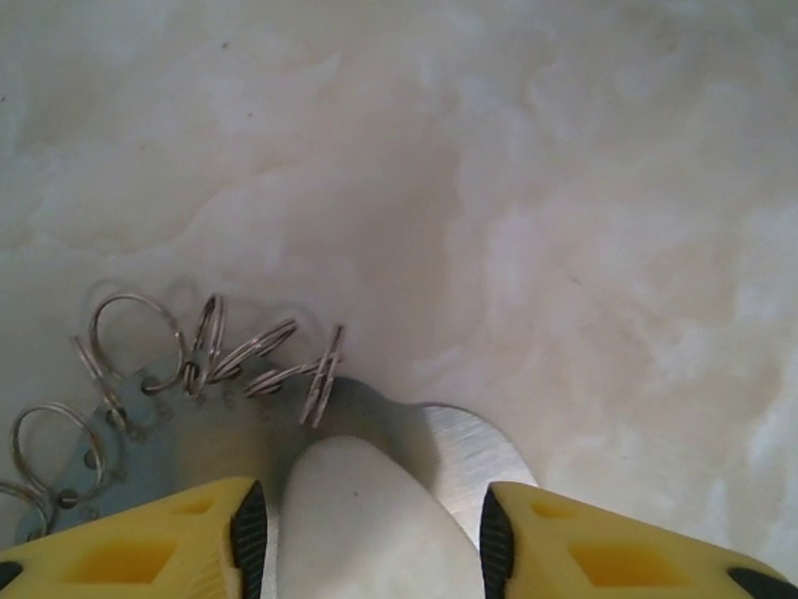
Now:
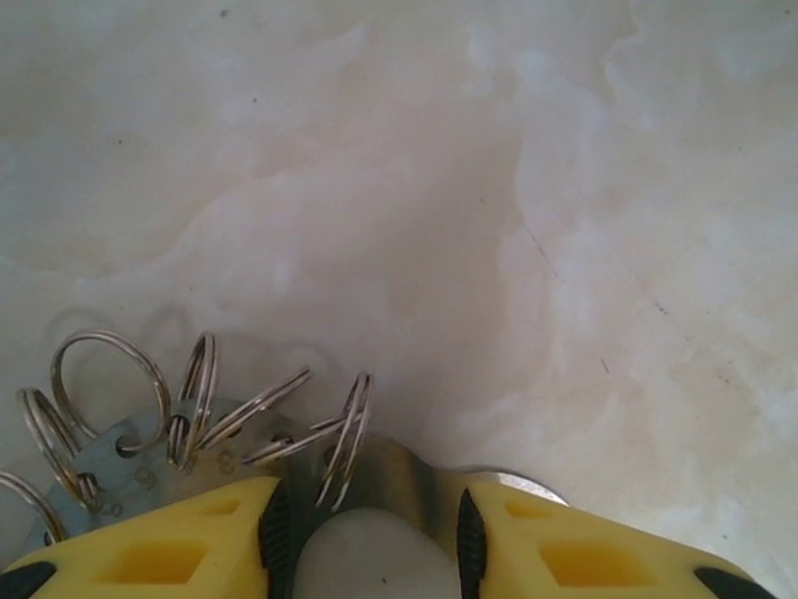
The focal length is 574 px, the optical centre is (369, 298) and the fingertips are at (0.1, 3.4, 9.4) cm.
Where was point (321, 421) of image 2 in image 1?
[302, 366]
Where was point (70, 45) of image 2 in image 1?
[100, 71]
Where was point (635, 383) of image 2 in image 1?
[554, 338]
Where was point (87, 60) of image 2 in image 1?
[114, 82]
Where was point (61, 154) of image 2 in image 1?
[95, 157]
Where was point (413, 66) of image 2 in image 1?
[376, 88]
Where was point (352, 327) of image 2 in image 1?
[328, 293]
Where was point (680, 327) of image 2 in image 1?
[590, 294]
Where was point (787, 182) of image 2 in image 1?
[672, 180]
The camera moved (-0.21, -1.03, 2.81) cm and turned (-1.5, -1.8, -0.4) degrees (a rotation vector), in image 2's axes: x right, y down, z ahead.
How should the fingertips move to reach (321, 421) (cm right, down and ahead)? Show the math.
Match in image 1: (302, 366)
Lens distortion: small
Corrected for the turn = (302, 366) rotated by (1.5, 1.8, 0.4) degrees = (320, 350)
Parallax in y = 350 - 421 = -71 px
Pixels from centre = 350 - 298 = 52 px
Depth = (focal length * move down - pixels from centre * move ahead) / parallax = (574 * (-1.03) - 52 * 2.81) / (-71) = (-591.22 - 146.12) / (-71) = -737.34 / (-71) = 10.4 cm
Right of the camera = (x - centre x) * depth / focal length = (321 - 369) * 10.4 / 574 = -0.9 cm
Down from the camera = (y - centre y) * depth / focal length = (421 - 298) * 10.4 / 574 = 2.2 cm
Offset = (right, down, depth) - fingertips = (-0.9, 2.2, 10.4) - (0.1, 3.4, 9.4) = (-1.0, -1.2, 1.0) cm
Between the fingers? maybe
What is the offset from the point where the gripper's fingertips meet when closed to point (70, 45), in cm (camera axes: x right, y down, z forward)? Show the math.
Match in image 1: (100, 71)
Lens distortion: small
Corrected for the turn = (100, 71) rotated by (1.5, 1.8, 0.4) degrees = (121, 55)
Parallax in x = 121 - 70 = 51 px
Pixels from centre = 121 - 369 = -248 px
Depth = (focal length * move right - pixels from centre * move ahead) / parallax = (574 * (-0.21) - (-248) * 2.81) / 51 = (-120.54 - (-696.88)) / 51 = 576.34 / 51 = 11.3 cm
Right of the camera = (x - centre x) * depth / focal length = (70 - 369) * 11.3 / 574 = -5.9 cm
Down from the camera = (y - centre y) * depth / focal length = (45 - 298) * 11.3 / 574 = -5.0 cm
Offset = (right, down, depth) - fingertips = (-5.9, -5.0, 11.3) - (0.1, 3.4, 9.4) = (-6.0, -8.4, 1.9) cm
Between the fingers? no
